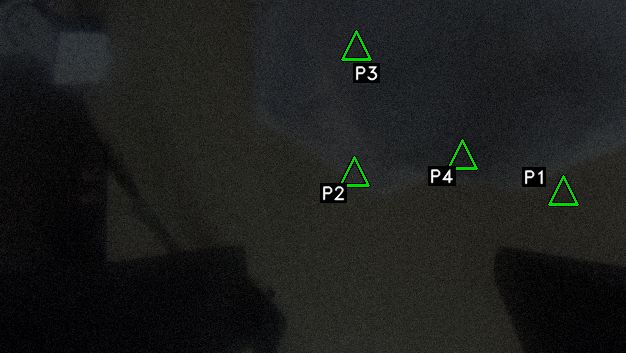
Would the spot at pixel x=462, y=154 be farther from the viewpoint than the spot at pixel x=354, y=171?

No.

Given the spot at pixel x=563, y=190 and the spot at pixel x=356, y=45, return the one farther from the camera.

spot at pixel x=356, y=45

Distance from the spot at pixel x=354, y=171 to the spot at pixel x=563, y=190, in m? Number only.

0.10

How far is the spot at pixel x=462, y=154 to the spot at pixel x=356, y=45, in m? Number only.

0.07

